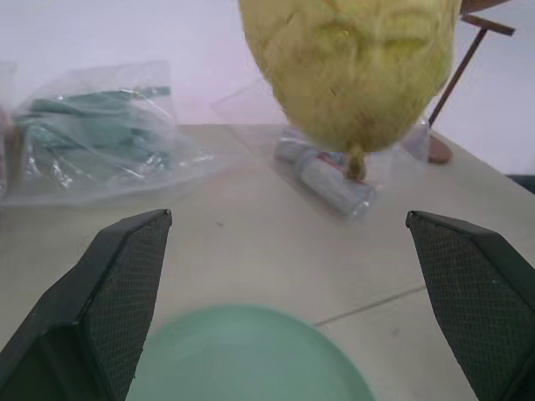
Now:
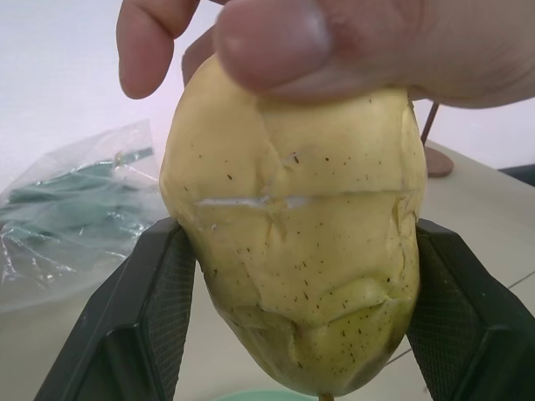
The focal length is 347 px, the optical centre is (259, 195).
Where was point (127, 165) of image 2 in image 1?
[145, 98]
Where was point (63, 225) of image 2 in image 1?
[84, 138]
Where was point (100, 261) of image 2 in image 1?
[115, 177]
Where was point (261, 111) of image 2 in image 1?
out of view
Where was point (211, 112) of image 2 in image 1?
out of view
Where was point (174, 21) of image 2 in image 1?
out of view
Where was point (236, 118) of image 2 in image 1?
out of view
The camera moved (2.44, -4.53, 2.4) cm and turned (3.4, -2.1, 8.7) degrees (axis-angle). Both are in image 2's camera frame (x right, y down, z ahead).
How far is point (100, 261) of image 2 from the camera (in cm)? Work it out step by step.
In image 1: (115, 177)
Lens distortion: small
Corrected for the turn = (115, 177) rotated by (-3.4, 2.1, -8.7) degrees = (130, 218)
Shift in y = 218 − 261 = -43 px
Pixels from centre = 218 − 195 = 23 px
Depth = (focal length × move down − pixels from centre × move ahead) / shift = (347 × (-4.53) − 23 × 2.4) / (-43) = (-1571.91 − 55.2) / (-43) = -1627.11 / (-43) = 37.8 cm
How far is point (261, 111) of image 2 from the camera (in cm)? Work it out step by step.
In image 1: out of view, so can't triangulate
Estimated depth ≈ 6.5 cm
